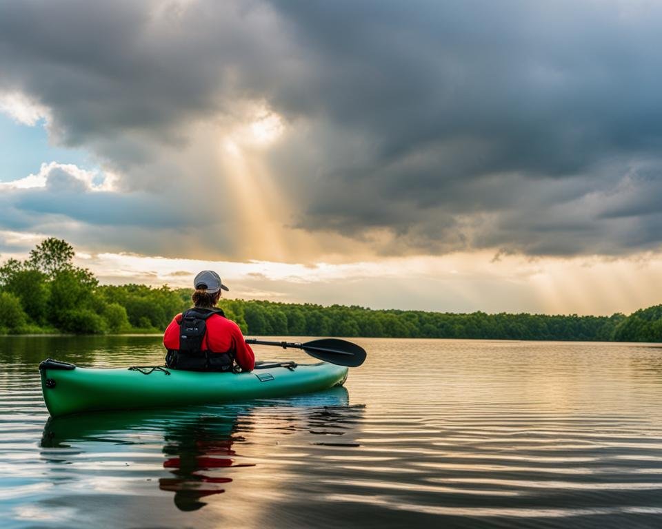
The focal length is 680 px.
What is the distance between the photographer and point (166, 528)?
3662mm

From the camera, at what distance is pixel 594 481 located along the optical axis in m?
5.14

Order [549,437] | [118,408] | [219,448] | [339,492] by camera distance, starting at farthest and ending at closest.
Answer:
[118,408], [549,437], [219,448], [339,492]

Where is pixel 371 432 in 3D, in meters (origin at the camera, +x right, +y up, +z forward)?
(0.46, -1.93, 7.73)

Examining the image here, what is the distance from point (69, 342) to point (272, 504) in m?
42.5

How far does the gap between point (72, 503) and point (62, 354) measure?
76.4 feet

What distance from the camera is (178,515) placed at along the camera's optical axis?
391 cm

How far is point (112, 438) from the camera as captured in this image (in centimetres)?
700

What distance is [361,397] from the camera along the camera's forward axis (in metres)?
12.2

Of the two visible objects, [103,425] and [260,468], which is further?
[103,425]

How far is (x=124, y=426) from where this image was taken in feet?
25.8

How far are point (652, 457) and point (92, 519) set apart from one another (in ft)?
16.6

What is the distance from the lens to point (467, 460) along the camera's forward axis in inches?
235

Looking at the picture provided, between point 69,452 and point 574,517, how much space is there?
173 inches

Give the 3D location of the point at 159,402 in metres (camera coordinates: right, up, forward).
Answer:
(-2.39, -1.93, 9.41)

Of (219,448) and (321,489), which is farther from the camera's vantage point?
(219,448)

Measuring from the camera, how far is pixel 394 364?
25.4m

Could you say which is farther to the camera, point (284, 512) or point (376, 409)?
point (376, 409)

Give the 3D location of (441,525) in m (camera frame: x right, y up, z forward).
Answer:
(0.63, -1.48, 3.82)

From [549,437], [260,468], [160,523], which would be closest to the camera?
[160,523]

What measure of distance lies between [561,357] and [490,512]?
34441 mm

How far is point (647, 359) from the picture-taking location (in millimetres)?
35625

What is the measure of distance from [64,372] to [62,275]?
76.2 meters
